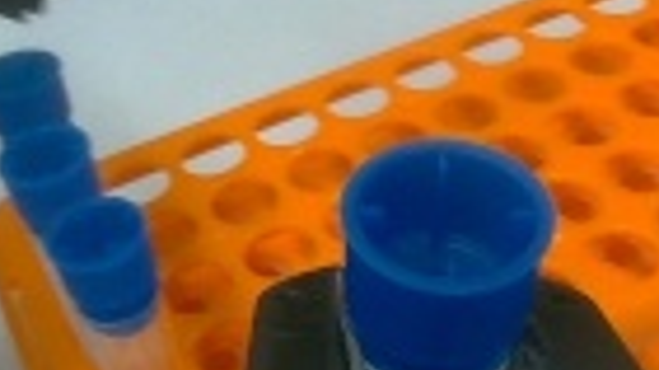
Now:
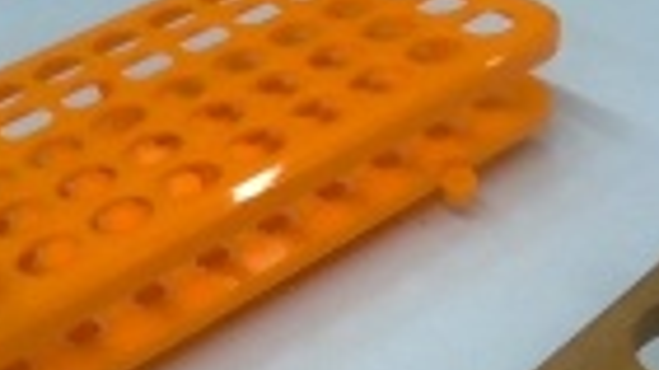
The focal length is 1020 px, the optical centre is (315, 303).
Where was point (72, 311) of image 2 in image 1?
out of view
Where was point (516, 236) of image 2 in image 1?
out of view
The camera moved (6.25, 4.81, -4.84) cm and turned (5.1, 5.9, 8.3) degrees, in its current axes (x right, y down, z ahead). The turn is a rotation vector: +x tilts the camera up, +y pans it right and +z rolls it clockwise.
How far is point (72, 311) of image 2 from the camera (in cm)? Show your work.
In image 1: out of view, so can't triangulate
Estimated depth ≈ 26.2 cm
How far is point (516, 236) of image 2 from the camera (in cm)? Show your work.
In image 1: out of view, so can't triangulate
Estimated depth ≈ 32.0 cm
